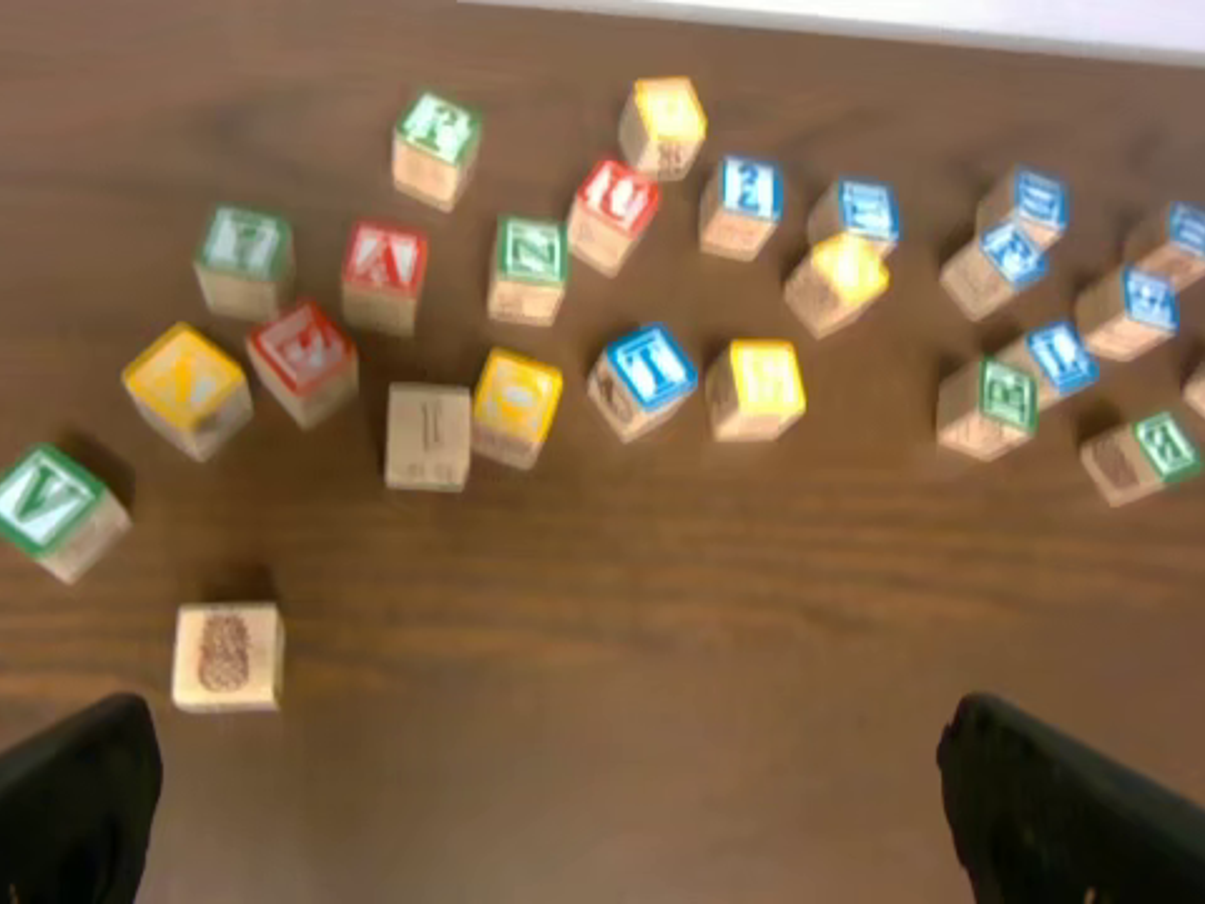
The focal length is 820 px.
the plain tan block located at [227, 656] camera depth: 26 centimeters
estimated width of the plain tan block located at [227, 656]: 3 centimeters
